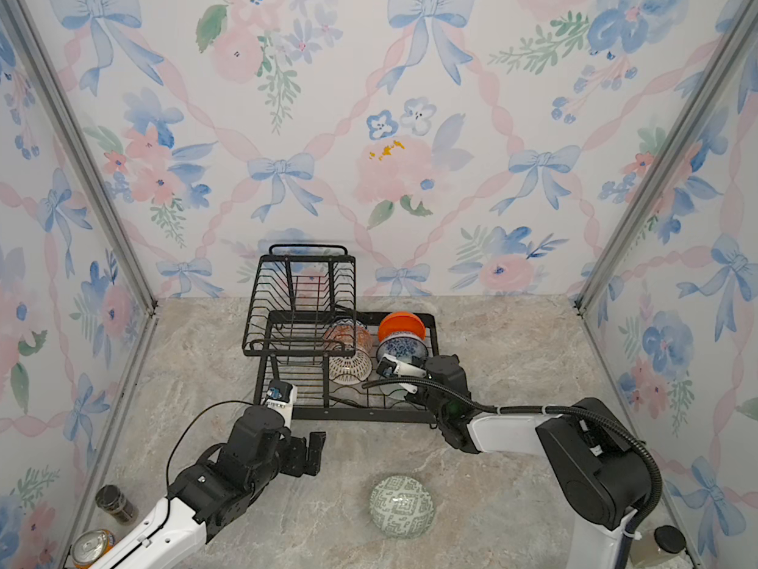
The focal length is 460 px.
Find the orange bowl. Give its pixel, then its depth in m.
(397, 322), 1.073 m
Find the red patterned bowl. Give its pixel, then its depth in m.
(347, 334), 0.821 m
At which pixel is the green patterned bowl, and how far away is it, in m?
(402, 507), 0.873 m
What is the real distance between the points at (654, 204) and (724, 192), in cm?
18.0
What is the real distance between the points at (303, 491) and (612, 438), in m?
0.56
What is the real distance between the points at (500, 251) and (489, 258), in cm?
3.2
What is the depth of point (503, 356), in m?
1.12
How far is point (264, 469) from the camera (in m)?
0.64
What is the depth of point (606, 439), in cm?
56.5
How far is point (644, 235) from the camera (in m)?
1.04
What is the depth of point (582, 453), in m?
0.53
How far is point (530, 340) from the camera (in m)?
1.16
